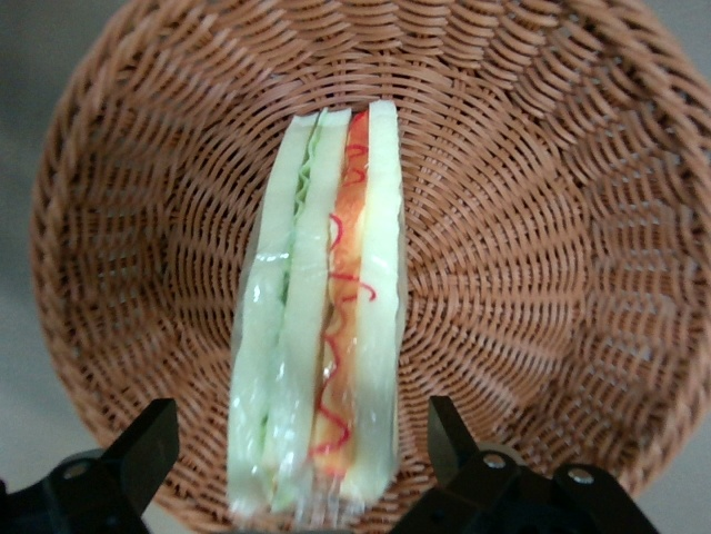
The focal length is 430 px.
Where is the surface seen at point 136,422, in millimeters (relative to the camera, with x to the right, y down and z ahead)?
(-68, 45, 130)

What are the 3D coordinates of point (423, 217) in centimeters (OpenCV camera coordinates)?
(3.1, -2.7, 20.7)

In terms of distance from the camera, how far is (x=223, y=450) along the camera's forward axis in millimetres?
235

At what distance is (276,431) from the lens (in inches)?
4.69

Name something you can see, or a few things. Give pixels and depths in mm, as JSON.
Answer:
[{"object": "sandwich", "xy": [323, 289], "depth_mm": 137}]

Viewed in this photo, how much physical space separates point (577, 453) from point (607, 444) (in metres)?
0.015

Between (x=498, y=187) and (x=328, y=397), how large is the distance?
130mm

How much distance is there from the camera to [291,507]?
0.114m

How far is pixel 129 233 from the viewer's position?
8.08 inches

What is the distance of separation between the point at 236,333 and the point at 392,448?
0.060 meters

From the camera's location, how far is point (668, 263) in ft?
0.575

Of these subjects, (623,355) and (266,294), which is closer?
(266,294)

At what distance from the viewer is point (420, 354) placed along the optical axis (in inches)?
8.92

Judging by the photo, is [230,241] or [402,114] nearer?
[402,114]

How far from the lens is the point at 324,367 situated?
0.126 meters

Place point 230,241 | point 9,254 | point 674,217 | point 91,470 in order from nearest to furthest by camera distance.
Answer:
point 91,470, point 674,217, point 230,241, point 9,254

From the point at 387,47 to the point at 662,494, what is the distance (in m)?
0.292

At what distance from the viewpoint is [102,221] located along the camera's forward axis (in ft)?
0.631
